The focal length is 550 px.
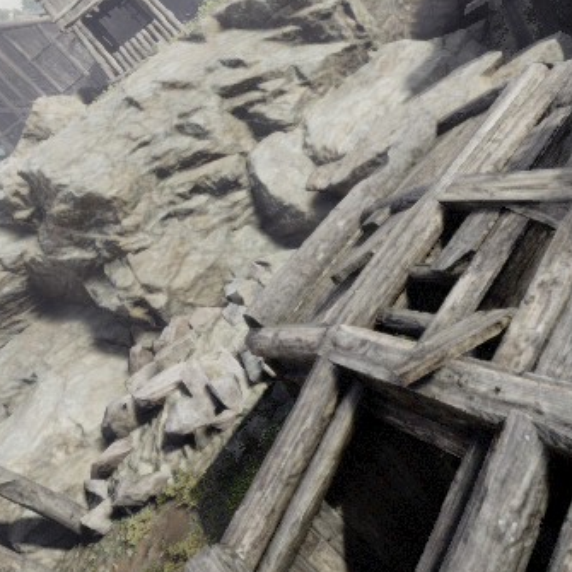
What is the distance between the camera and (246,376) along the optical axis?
11.8 m

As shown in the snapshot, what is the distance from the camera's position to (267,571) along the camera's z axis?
4793 millimetres

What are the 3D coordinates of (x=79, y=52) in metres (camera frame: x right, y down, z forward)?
(-14.73, -16.95, 39.11)

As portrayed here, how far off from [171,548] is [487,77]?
10.7m

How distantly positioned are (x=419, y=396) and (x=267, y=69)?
13252 millimetres

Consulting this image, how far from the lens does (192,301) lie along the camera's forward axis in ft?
47.8

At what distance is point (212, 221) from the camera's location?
49.5ft

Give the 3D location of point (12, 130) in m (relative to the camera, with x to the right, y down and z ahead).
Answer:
(-20.46, -11.98, 42.48)

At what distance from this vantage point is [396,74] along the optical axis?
15068mm

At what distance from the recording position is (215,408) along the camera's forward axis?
1173 centimetres

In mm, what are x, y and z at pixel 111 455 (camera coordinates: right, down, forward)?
(-3600, 3465, 12623)

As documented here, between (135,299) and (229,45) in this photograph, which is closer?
(135,299)

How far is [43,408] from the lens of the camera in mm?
15213

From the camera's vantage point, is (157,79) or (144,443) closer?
(144,443)

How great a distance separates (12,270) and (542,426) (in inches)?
652

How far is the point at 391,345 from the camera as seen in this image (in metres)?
4.68

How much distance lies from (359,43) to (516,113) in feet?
40.1

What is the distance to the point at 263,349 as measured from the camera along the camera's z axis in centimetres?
719

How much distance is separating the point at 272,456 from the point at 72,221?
1184 cm

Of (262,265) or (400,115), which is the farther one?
(262,265)

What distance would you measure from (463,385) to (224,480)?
23.7 feet

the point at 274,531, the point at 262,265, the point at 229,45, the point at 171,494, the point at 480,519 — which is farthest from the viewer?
the point at 229,45

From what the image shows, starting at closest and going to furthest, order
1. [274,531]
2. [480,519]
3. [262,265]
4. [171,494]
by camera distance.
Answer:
[480,519] < [274,531] < [171,494] < [262,265]
